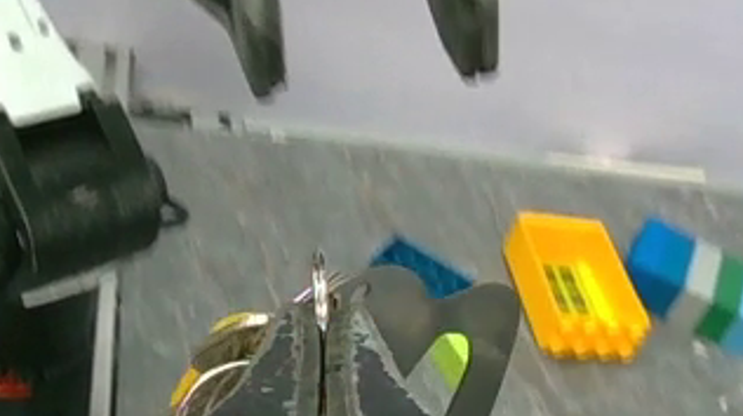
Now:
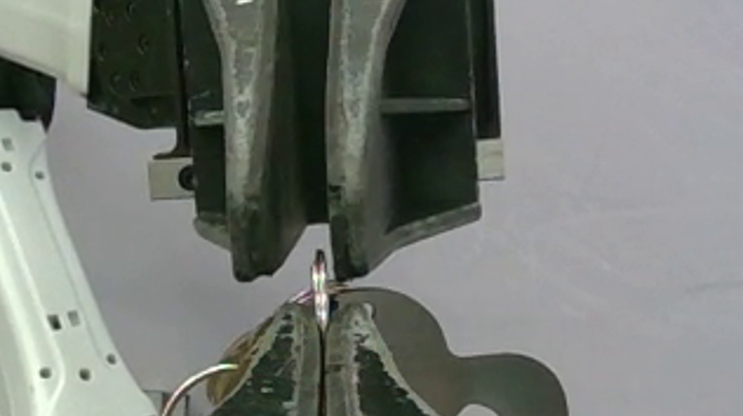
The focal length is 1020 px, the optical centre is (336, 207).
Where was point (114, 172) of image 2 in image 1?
out of view
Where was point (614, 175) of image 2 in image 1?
out of view
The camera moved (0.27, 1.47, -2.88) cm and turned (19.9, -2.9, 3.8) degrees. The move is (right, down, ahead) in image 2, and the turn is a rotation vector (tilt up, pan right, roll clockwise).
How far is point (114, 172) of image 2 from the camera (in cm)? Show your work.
In image 1: out of view, so can't triangulate
Estimated depth ≈ 74.3 cm
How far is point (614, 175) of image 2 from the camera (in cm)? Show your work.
In image 1: out of view, so can't triangulate
Estimated depth ≈ 78.2 cm
